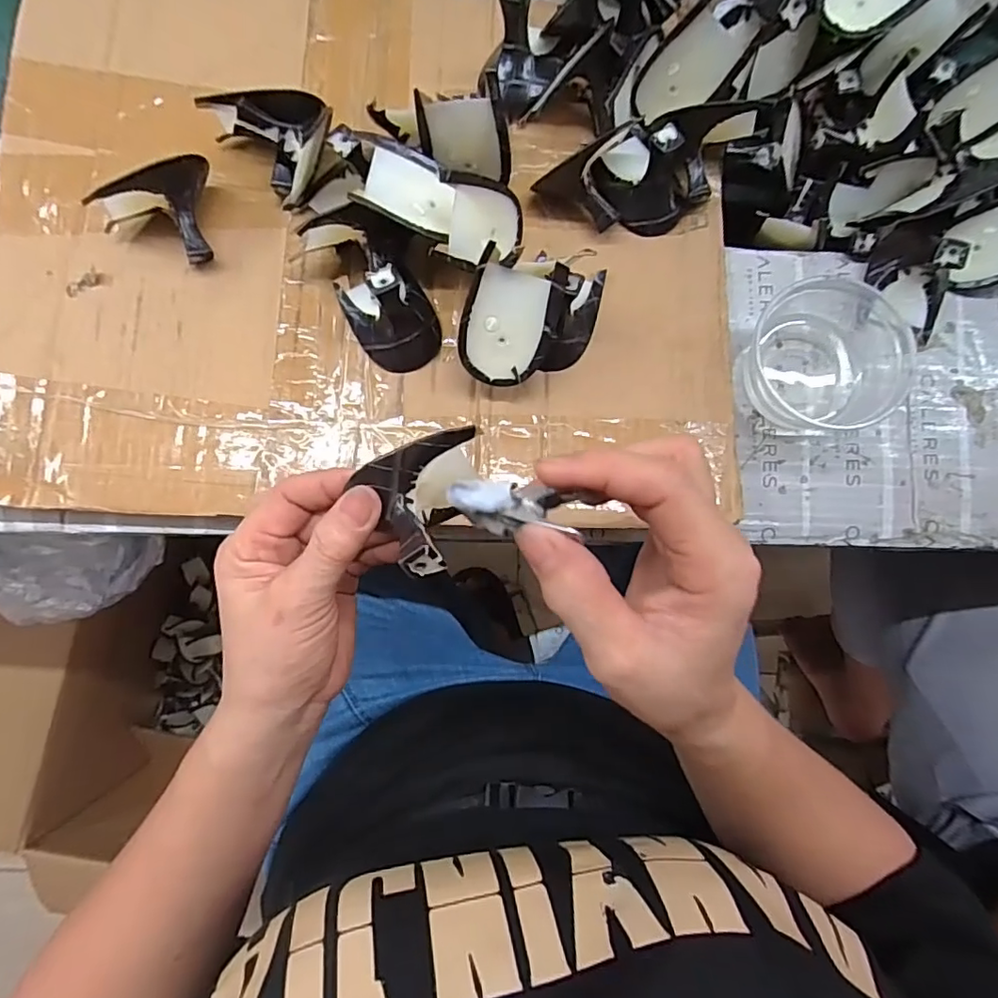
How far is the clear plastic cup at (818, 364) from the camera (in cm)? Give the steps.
Opposite edges: (741, 356), (916, 356)
Physical size ≈ 10.6 cm
Size in the image = 916 - 741 = 175 px
Focal length ≈ 560 px
Depth = focal length · physical size / size in the image = 560 · 10.6 / 175 = 33.9 cm
